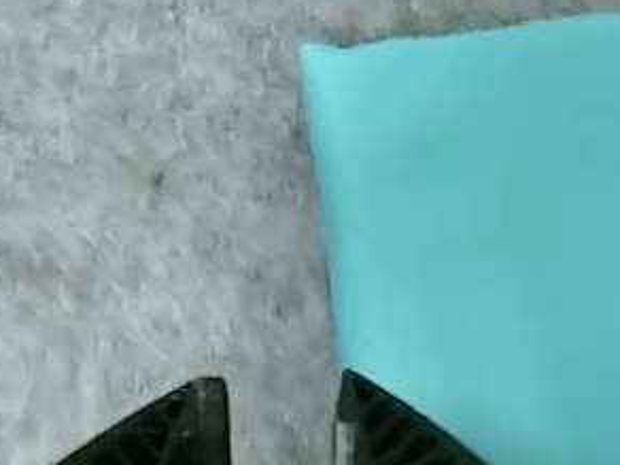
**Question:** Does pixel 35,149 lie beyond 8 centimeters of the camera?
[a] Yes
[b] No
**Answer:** [a] Yes

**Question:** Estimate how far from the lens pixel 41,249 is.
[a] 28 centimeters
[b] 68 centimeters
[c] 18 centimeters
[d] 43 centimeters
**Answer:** [c] 18 centimeters

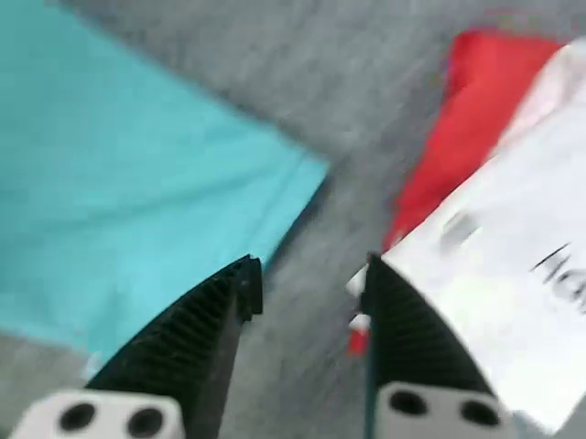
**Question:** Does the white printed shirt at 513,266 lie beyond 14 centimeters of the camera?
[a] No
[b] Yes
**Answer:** [b] Yes

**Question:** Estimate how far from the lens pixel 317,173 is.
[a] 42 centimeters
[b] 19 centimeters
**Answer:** [b] 19 centimeters

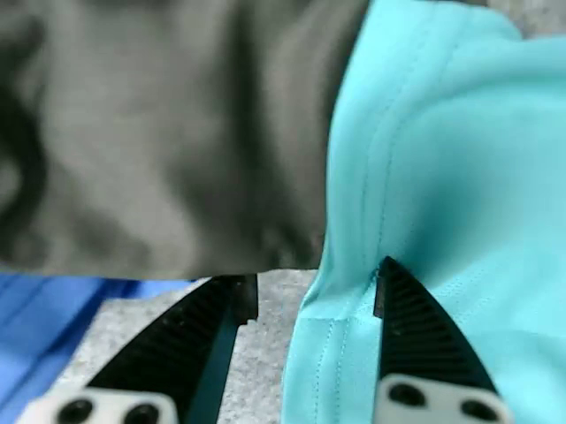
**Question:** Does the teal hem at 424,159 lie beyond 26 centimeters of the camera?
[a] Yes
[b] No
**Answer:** [b] No

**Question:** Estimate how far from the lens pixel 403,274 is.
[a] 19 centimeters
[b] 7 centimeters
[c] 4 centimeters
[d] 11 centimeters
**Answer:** [d] 11 centimeters

